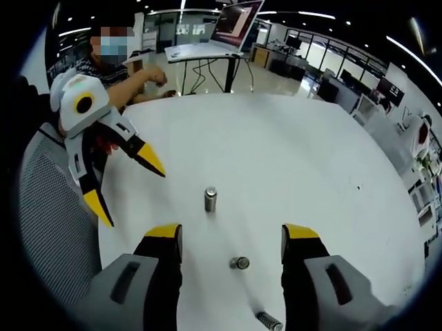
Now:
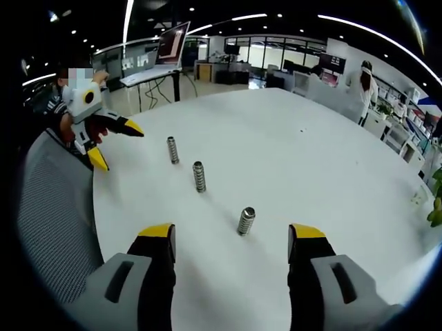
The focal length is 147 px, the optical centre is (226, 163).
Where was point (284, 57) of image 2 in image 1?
[343, 66]
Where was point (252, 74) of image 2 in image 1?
[307, 72]
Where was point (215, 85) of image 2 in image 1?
[268, 72]
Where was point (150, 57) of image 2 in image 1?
[207, 29]
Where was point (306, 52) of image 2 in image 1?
[365, 68]
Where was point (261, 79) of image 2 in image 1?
[315, 80]
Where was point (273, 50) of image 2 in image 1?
[333, 55]
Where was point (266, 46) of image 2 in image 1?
[327, 49]
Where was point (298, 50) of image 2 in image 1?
[357, 63]
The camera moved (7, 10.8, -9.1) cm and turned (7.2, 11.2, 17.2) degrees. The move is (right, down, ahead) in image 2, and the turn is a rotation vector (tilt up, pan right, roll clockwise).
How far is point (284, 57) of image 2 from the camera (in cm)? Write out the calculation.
Match in image 1: (343, 66)
Lens distortion: too large to triangulate
Depth ≈ 363.1 cm
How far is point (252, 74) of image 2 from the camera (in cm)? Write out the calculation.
Match in image 1: (307, 72)
Lens distortion: too large to triangulate
Depth ≈ 444.0 cm
